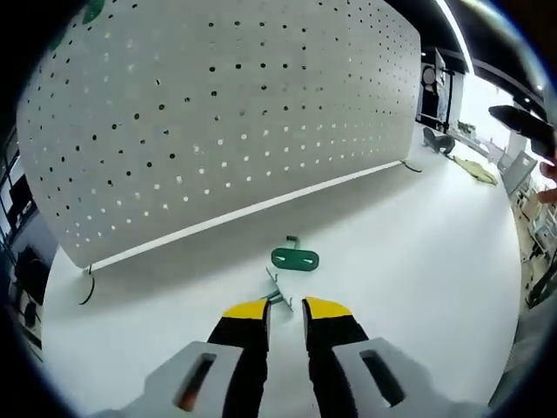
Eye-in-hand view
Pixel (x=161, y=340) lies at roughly 4.1 in from the camera.
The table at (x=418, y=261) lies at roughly 6.6 in from the camera.
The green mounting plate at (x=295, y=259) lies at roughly 6.5 in from the camera.
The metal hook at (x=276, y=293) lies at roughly 5.9 in from the camera.
